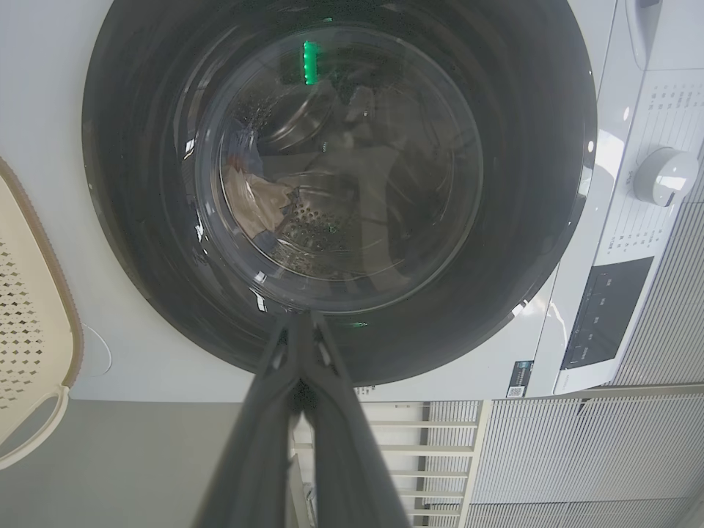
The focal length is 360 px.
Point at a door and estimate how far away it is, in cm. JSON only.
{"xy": [135, 221], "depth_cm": 37.2}
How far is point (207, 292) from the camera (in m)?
0.415
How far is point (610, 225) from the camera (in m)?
0.386
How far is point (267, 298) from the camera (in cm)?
45.0
